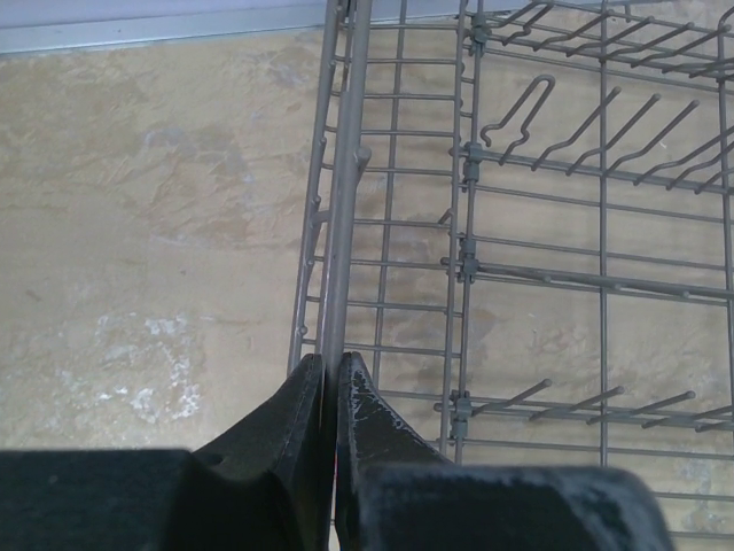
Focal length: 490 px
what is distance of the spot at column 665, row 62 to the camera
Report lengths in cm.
44.9
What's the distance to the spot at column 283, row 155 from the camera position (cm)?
39.0
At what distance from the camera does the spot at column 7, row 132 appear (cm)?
36.2
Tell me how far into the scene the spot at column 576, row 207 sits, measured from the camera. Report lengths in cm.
42.1
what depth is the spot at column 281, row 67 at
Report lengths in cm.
40.3
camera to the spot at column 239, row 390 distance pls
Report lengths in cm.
35.4
